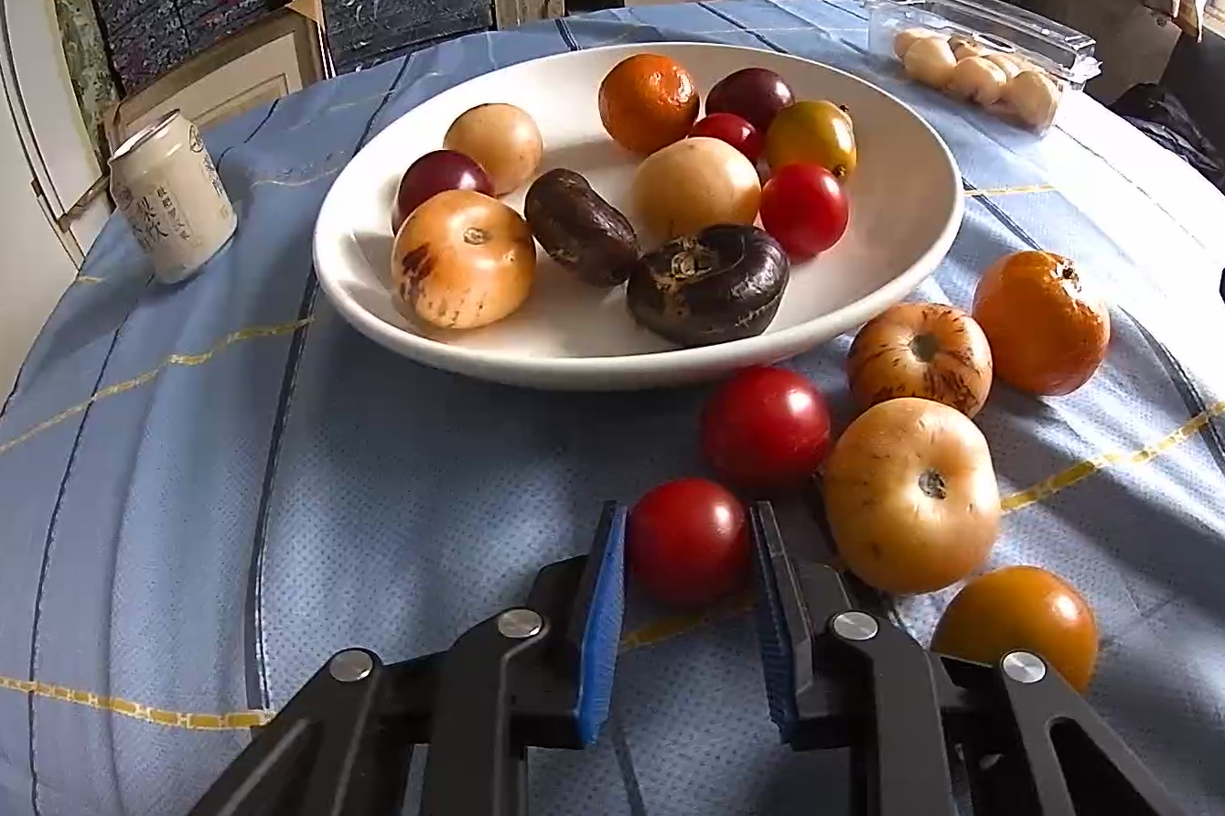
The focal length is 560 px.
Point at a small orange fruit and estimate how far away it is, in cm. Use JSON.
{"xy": [1016, 623], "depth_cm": 8.6}
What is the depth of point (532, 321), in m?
0.173
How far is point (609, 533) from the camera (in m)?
0.109
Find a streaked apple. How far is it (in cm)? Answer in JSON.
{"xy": [920, 358], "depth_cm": 13.8}
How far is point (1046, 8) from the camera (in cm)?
112.2
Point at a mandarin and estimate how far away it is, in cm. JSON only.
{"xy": [1039, 321], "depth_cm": 14.1}
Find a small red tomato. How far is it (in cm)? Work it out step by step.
Location: (687, 541)
Edge pixels: (689, 477), (689, 606)
Span in the image = 606 - 477 = 129 px
Real span ≈ 2.8 cm
Depth = focal length × real span / span in the image = 560 × 2.8 / 129 = 12.2 cm
